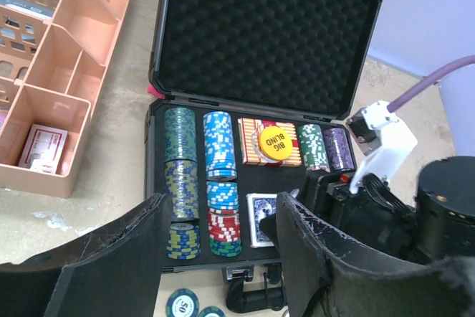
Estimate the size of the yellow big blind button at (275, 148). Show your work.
Actual span ≈ 4.8 cm
Opposite edges: (275, 126), (275, 160)
Apparent span = 160 − 126 = 34 px
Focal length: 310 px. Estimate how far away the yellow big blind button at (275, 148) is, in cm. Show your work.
Distance = focal length × actual span ÷ apparent span = 310 × 4.8 ÷ 34 = 43.8 cm
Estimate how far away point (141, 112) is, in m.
0.430
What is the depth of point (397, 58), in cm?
77.7
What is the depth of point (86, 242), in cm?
8.4
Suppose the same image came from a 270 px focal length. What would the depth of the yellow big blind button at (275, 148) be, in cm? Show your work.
Distance = focal length × actual span ÷ apparent span = 270 × 4.8 ÷ 34 = 38.1 cm
